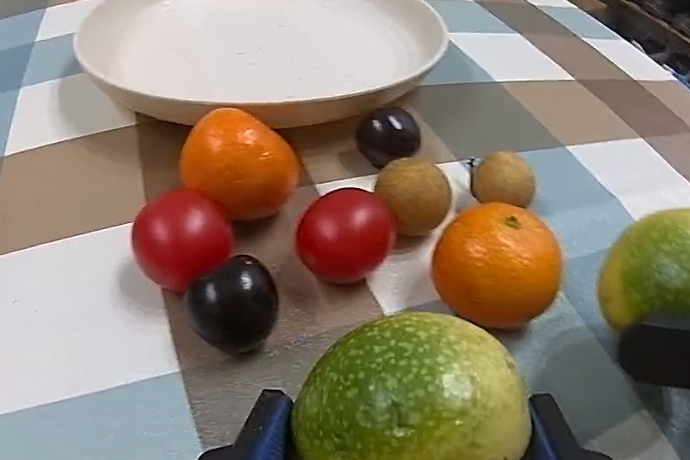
<question>Suppose a depth sensor read the red tomato at (x=346, y=230) as exactly as far away as the big green-yellow fruit at (x=413, y=415), and the reading for the big green-yellow fruit at (x=413, y=415) was accurate. Was the reading for the red tomato at (x=346, y=230) too low or too high?</question>
<answer>too low</answer>
<question>With y measured upward from the image's bottom edge, is the y of the red tomato at (x=346, y=230) less than the y of the big green-yellow fruit at (x=413, y=415)?</question>
<answer>no</answer>
<question>If the picture loses rows of pixels from its bottom, does the red tomato at (x=346, y=230) outlast the big green-yellow fruit at (x=413, y=415)?</question>
<answer>yes</answer>
